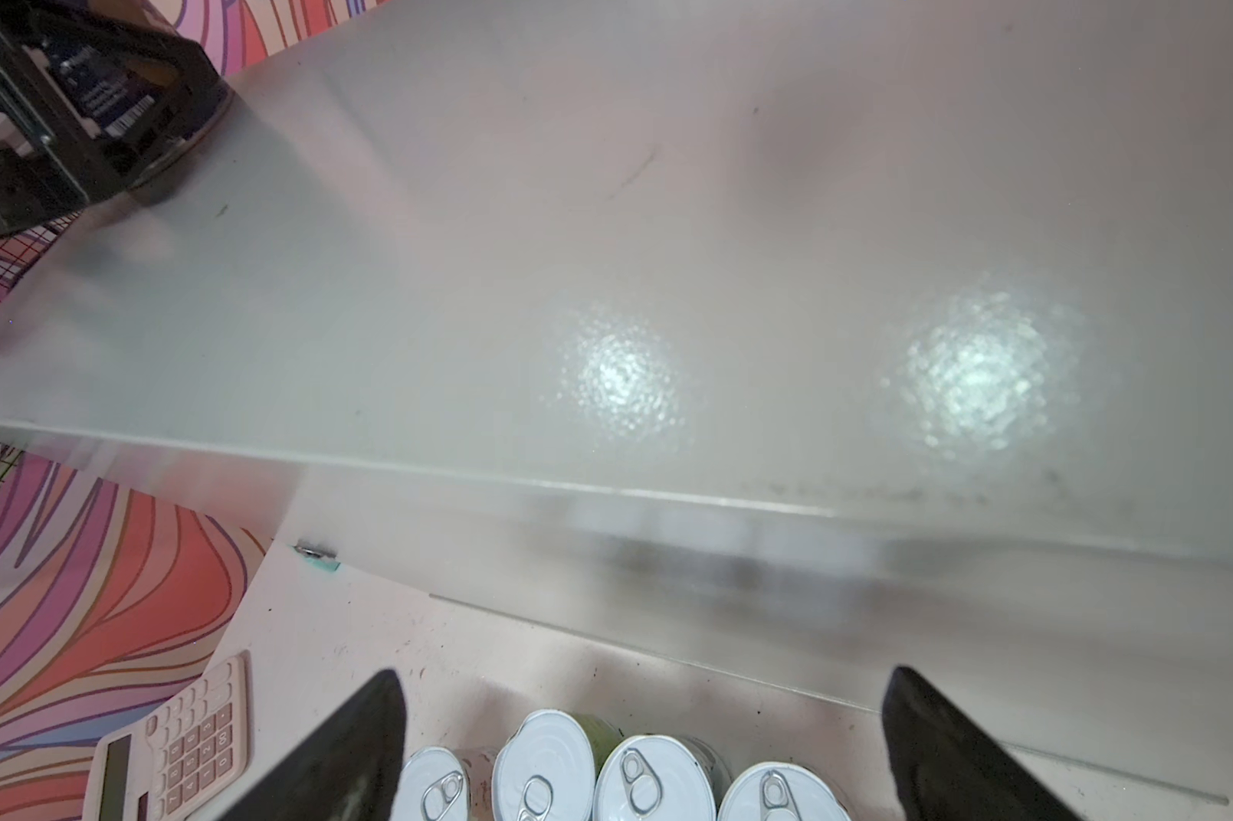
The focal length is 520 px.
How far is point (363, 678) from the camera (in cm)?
49.0
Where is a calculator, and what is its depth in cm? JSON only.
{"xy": [167, 760], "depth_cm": 50.5}
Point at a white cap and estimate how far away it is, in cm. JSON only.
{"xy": [652, 796], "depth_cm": 30.0}
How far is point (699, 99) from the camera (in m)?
0.10
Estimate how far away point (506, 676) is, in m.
0.43
